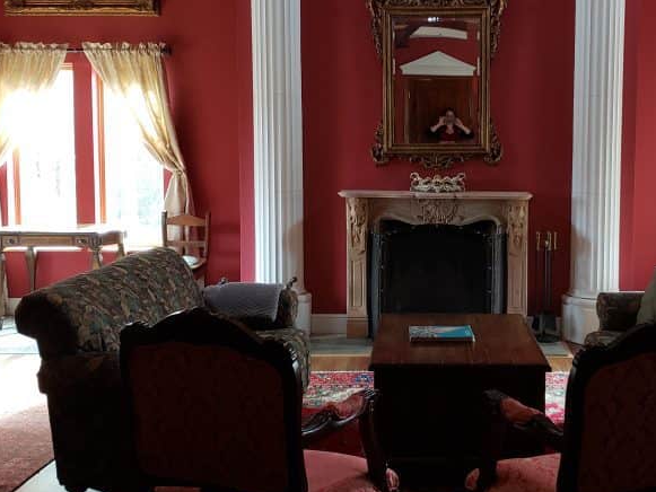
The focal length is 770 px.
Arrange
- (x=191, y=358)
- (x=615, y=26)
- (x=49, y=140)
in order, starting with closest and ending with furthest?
(x=191, y=358)
(x=615, y=26)
(x=49, y=140)

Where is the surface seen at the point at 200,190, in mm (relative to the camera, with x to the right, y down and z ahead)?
(-1169, -530, 7326)

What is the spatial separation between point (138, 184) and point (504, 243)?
11.6 feet

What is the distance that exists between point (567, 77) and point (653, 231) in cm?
166

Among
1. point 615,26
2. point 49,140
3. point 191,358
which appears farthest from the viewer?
point 49,140

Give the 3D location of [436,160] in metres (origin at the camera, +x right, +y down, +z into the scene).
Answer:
(0.93, -0.73, 6.49)

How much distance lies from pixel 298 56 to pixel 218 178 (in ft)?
4.97

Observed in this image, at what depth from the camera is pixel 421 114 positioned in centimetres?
642

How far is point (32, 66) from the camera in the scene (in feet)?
24.0

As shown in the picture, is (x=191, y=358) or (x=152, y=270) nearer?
(x=191, y=358)

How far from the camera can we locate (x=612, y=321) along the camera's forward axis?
4.43 m

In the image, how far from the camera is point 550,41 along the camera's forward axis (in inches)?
246

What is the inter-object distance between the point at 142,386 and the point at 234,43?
17.2 ft

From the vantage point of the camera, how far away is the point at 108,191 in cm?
760

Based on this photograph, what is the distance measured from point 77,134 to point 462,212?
148 inches

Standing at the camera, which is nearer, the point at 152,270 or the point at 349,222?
the point at 152,270

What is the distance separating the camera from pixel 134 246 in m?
7.45

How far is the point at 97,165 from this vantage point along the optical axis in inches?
299

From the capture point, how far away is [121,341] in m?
2.40

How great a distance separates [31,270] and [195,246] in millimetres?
1444

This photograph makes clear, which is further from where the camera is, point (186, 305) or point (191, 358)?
point (186, 305)

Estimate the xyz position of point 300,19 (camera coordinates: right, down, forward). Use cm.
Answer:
(-22, -192, 645)

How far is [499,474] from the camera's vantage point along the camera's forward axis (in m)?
2.61
